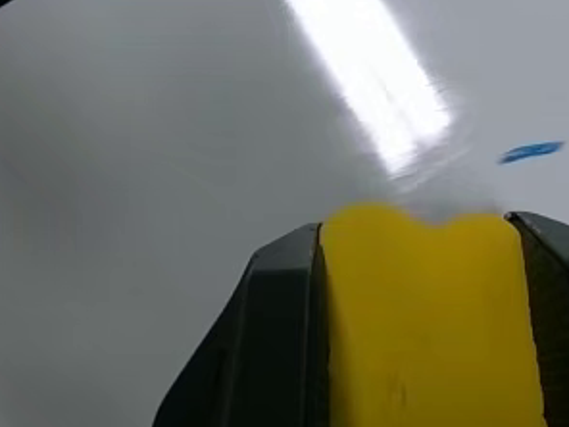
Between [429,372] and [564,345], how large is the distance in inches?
0.60

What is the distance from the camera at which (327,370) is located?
0.269 feet

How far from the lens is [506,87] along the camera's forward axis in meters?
0.12

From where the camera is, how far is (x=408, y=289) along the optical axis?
3.51 inches

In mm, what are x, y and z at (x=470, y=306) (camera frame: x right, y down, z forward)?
(22, 11, 87)

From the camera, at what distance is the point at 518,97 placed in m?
0.12

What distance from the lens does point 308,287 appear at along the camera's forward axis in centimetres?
8.1

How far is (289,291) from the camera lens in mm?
80

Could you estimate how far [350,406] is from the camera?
0.08 m

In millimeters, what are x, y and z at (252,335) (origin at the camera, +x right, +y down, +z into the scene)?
(-3, 12, 74)

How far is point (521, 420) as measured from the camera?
81 mm

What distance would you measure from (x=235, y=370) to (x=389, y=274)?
1.07 inches

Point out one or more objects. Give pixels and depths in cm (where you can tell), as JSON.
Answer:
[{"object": "whiteboard", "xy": [31, 301]}, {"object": "eraser", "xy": [423, 414], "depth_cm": 8.2}]

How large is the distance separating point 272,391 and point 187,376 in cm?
1.0
